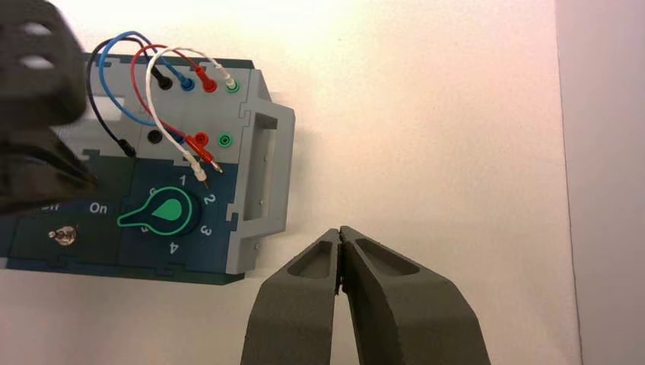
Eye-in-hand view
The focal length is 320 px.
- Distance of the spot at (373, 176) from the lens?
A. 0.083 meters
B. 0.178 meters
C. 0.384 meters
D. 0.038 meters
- C. 0.384 meters
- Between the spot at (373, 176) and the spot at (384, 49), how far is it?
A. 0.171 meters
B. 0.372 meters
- A. 0.171 meters
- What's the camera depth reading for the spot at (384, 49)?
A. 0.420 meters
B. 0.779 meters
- A. 0.420 meters
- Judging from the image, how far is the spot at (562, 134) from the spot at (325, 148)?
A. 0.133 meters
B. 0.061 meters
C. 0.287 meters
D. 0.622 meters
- C. 0.287 meters
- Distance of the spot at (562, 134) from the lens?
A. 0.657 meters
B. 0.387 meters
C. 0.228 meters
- B. 0.387 meters
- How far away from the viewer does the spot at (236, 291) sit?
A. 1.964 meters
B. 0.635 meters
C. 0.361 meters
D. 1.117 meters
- C. 0.361 meters
